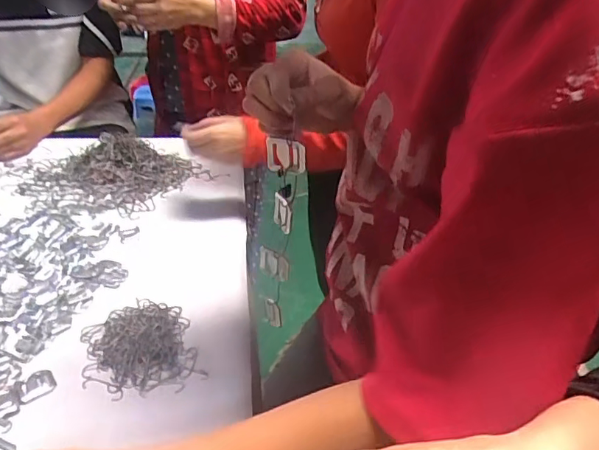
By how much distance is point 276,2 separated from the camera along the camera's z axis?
948 mm

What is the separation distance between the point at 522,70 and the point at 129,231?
24.30 inches

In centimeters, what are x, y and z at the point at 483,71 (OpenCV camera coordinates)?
(9.4, -7.8, 25.4)

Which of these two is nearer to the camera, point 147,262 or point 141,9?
point 147,262

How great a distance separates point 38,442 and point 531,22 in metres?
0.504

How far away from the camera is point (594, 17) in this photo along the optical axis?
0.209 metres

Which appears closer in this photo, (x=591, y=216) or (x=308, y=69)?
(x=591, y=216)

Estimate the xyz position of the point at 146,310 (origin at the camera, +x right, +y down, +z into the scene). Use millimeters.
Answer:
(-174, 96, 563)

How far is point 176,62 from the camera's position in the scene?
106.5cm

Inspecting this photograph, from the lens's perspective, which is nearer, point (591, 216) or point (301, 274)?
point (591, 216)

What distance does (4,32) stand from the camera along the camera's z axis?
1.008 m

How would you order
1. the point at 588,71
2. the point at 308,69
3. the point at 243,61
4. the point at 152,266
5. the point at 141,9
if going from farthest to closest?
the point at 243,61, the point at 141,9, the point at 152,266, the point at 308,69, the point at 588,71

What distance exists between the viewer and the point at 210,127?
0.699 meters

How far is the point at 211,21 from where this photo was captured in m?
0.940

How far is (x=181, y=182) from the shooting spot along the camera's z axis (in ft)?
2.810

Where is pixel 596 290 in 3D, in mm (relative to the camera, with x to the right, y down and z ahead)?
(139, 31, 234)

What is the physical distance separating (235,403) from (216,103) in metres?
0.758

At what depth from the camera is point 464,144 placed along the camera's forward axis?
0.261m

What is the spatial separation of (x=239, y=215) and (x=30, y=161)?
0.392 m

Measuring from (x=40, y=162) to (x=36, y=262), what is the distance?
0.999 feet

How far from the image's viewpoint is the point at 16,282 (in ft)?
2.001

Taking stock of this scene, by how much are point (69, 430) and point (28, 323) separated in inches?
5.77

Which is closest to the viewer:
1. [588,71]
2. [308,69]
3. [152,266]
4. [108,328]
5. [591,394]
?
[588,71]
